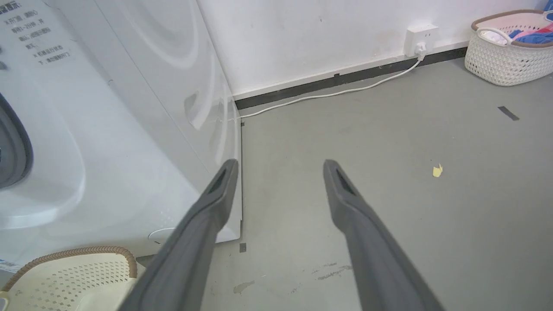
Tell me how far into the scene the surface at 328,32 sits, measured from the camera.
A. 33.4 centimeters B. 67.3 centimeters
B. 67.3 centimeters
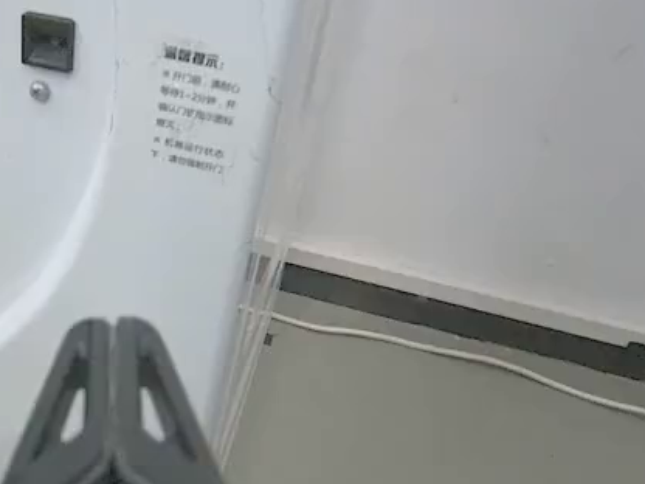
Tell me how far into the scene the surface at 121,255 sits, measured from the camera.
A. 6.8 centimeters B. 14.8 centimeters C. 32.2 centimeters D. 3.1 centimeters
C. 32.2 centimeters
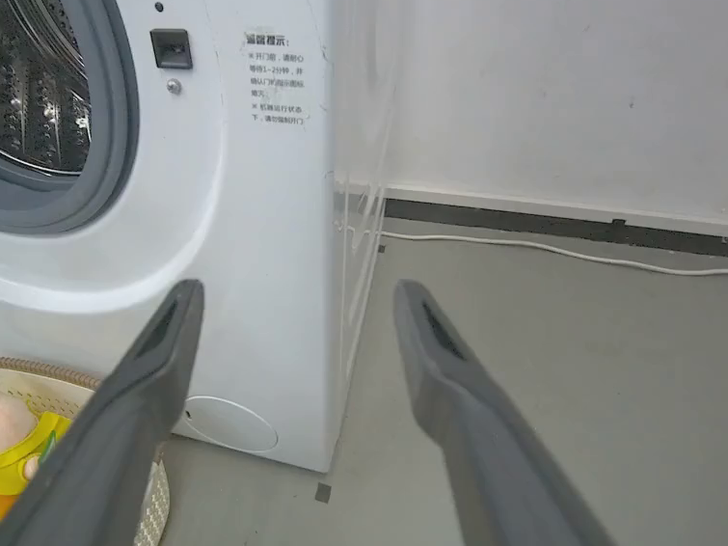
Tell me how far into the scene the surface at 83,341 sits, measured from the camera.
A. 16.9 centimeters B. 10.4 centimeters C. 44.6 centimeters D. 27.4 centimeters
C. 44.6 centimeters
